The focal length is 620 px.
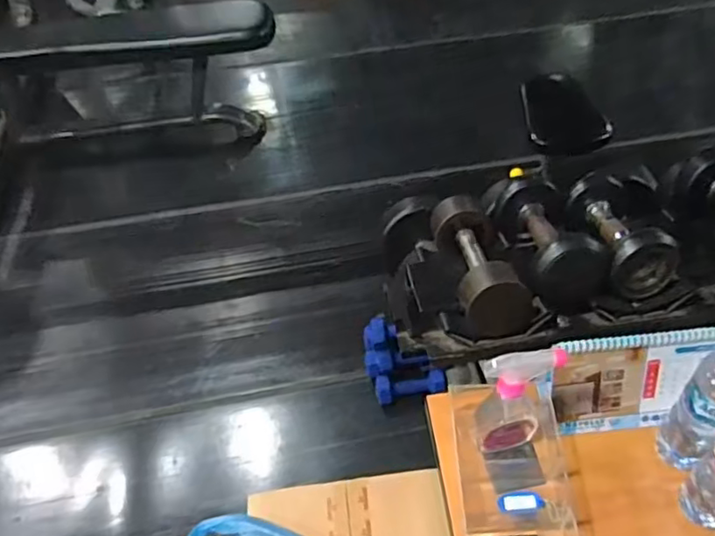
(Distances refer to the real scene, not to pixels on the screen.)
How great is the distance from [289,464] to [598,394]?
1.25 m

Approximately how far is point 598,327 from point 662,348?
0.430 ft

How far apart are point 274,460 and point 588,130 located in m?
1.44

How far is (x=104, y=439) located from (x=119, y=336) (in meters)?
0.41

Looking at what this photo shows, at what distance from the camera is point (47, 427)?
198.9 centimetres

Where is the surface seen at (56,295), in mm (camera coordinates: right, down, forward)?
(-1076, 110, 2348)

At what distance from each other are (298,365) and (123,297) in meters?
0.78

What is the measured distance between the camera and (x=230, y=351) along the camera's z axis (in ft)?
7.11

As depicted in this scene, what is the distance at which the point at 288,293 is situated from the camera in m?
2.37

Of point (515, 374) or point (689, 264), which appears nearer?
point (515, 374)

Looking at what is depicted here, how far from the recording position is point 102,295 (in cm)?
238.6

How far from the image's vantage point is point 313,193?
9.053 feet

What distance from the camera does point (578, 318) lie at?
879 mm

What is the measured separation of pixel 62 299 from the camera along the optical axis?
2343mm

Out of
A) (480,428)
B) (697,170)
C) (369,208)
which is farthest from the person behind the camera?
(369,208)

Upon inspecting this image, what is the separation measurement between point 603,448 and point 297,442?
4.014ft

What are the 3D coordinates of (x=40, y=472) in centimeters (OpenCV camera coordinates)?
(-94.2, 62.0, 189.4)

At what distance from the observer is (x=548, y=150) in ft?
6.62

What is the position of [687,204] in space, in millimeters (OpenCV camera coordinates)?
(586, -112, 1069)

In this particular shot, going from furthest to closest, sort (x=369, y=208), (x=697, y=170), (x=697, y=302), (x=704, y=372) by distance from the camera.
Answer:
(x=369, y=208)
(x=697, y=170)
(x=697, y=302)
(x=704, y=372)

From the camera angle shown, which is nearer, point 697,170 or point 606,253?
point 606,253

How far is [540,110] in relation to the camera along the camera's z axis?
2084 mm

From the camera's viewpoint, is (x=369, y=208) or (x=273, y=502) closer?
(x=273, y=502)
